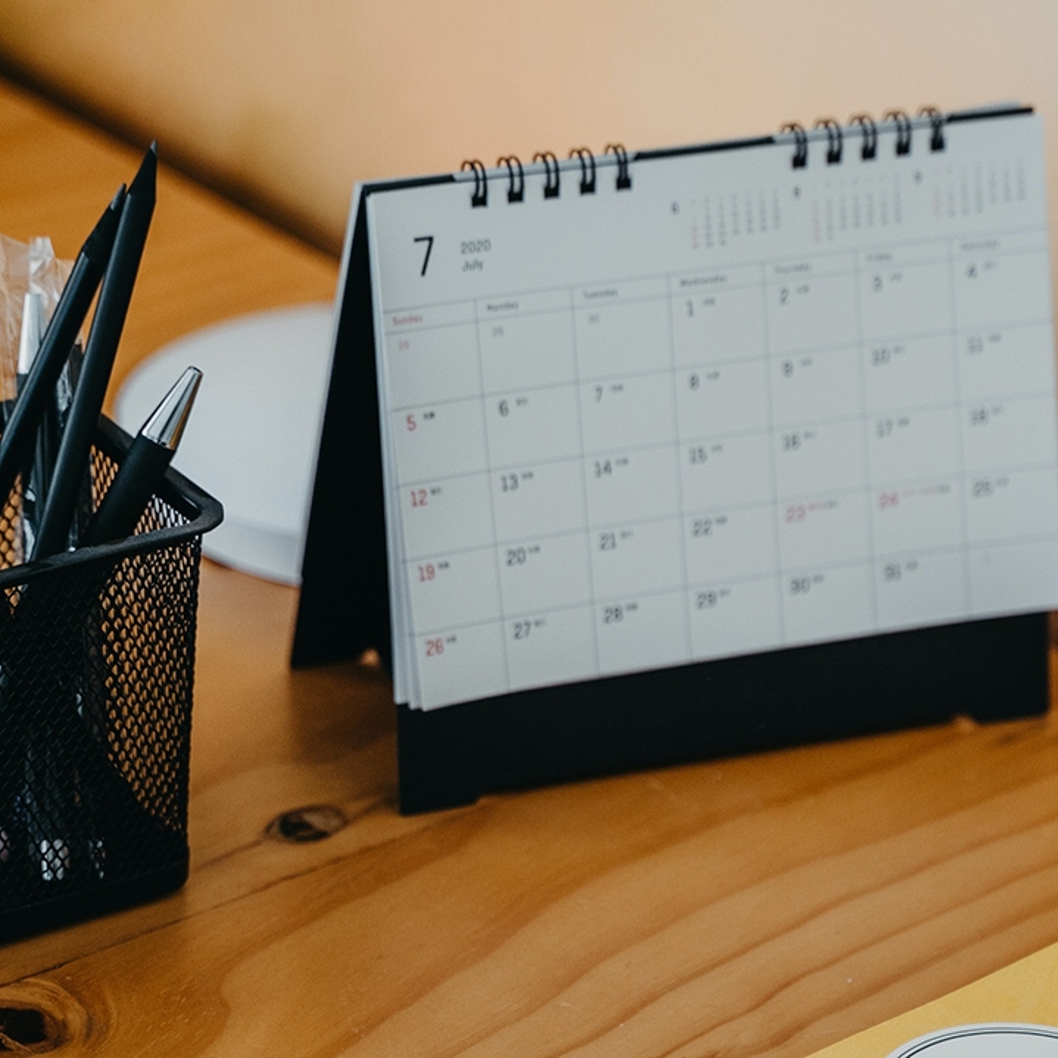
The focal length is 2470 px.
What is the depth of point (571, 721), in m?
0.68
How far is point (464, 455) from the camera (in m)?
0.65
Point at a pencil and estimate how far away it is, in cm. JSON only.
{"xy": [99, 358], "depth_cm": 59.9}
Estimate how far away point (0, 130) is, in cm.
103.0
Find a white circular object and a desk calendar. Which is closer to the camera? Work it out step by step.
White circular object: pixel (247, 425), depth ~ 77.0 cm
Desk calendar: pixel (695, 448), depth ~ 67.6 cm
Comparison: 67.6 < 77.0
Answer: desk calendar
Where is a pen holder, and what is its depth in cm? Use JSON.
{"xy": [5, 707], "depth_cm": 58.9}
